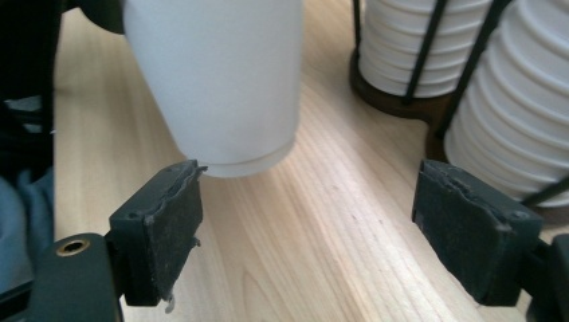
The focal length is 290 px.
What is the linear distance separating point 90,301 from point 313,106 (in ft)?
0.740

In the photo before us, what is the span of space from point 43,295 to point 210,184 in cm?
18.0

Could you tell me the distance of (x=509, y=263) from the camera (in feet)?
0.212

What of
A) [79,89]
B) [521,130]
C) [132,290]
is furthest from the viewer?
[79,89]

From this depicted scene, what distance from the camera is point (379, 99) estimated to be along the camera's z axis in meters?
0.234

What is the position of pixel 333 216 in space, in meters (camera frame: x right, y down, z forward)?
(0.034, 0.038, 0.199)

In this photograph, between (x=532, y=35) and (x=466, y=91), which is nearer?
(x=532, y=35)

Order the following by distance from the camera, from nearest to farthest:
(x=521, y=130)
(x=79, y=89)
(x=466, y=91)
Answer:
(x=521, y=130) < (x=466, y=91) < (x=79, y=89)

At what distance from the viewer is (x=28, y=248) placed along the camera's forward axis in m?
0.204

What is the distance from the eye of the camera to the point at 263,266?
0.619 ft

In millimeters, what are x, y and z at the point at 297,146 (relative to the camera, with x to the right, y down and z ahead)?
(11, -11, 234)

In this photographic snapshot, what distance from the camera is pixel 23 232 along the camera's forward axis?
0.199 meters

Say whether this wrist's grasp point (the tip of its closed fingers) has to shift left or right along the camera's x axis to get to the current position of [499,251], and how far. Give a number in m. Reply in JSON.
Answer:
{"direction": "right", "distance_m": 0.039}

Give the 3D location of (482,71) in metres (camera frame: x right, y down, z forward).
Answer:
(0.103, -0.046, 0.151)

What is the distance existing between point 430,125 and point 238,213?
6.19 inches

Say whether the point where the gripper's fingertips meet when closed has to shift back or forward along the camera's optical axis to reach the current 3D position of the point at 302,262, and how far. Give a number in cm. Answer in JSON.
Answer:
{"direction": "forward", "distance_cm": 7.4}

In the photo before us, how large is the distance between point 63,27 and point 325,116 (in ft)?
1.285

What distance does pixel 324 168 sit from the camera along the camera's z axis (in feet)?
0.721

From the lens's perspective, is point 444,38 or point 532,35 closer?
point 532,35

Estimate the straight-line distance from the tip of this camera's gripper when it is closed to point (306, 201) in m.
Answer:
0.098

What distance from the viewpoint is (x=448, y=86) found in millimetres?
216

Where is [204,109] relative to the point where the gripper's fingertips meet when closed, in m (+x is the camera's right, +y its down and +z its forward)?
(-0.040, -0.027, 0.002)

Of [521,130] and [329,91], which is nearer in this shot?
[521,130]

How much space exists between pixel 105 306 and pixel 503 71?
169 mm

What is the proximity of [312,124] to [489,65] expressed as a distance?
0.421 feet

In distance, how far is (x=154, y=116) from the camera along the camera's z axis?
27.6 cm

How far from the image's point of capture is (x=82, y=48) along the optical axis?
0.358 meters
